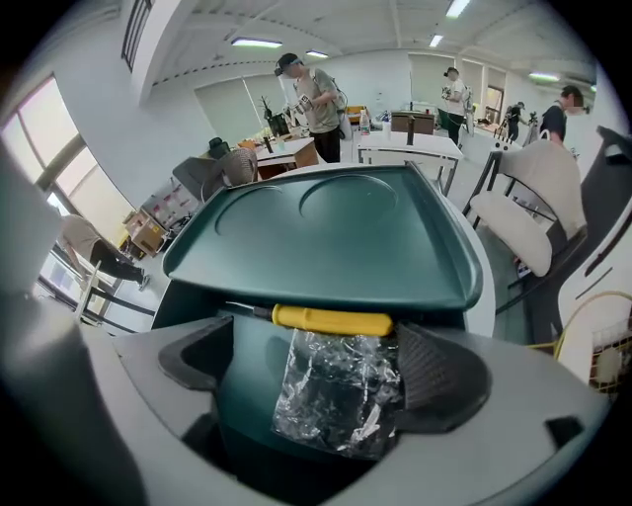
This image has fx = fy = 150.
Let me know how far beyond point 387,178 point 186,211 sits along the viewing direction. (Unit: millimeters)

2094

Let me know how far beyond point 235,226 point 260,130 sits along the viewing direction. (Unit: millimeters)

3649

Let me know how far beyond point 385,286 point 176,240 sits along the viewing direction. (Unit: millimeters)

57

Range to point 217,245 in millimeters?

125

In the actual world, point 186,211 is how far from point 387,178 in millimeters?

3270

